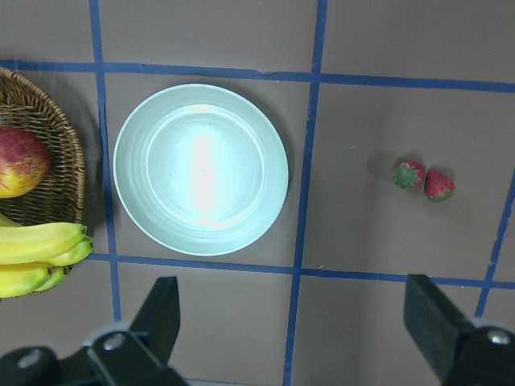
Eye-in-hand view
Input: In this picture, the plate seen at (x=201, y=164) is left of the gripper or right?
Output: left
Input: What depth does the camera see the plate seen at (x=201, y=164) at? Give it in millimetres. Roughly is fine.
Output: 434
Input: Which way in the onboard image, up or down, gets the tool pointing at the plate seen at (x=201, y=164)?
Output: up
